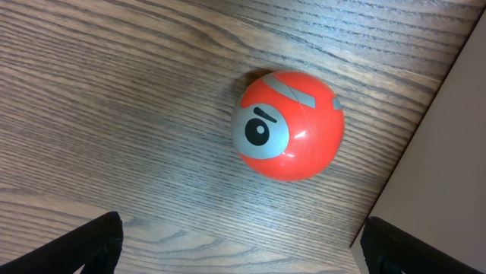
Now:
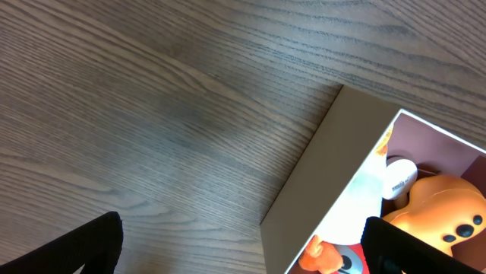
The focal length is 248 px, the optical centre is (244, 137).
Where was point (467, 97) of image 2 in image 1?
out of view
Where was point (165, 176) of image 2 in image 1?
[203, 192]
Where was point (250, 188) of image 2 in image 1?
[331, 195]
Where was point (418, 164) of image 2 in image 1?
out of view
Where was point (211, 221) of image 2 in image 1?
[276, 249]
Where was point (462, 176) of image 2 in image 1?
out of view
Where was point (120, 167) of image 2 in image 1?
[138, 187]
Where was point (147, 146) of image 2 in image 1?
[171, 152]
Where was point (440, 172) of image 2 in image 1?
out of view
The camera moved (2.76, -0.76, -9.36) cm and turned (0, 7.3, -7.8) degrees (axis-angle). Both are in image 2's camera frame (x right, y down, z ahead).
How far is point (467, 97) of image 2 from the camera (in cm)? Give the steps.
Same point in image 1: out of view, so can't triangulate
Depth ≈ 25.4 cm
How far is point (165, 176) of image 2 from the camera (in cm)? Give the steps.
Same point in image 1: (203, 192)
Lens distortion: small
With the camera's turn undone = (203, 192) rotated by (0, -7.3, 7.8) degrees = (162, 185)
Disparity in y = 185 − 176 = 9 px, too small to triangulate
Depth ≈ 27.4 cm
